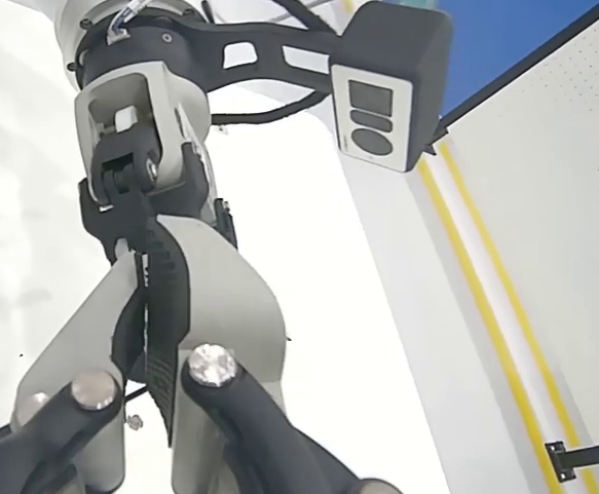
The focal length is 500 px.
I'd like the distance from the camera to the point at [556, 174]. Answer in m. -> About 1.56 meters.
what's the real distance the point at [356, 192] to the point at [344, 90]
Answer in m. -> About 1.24 meters.
Say whether the point at [375, 472] is located less than 0.29 meters from the camera that shot this. True or false? -> False.
Between the point at [596, 77] and the point at [375, 472], how far is it (m)? -> About 1.40 meters.
Measure the point at [247, 342] to the point at [470, 23], straight line. Answer in m. -> About 1.81 meters.
Does the point at [247, 342] or the point at [470, 23] sit farther from the camera? -> The point at [470, 23].
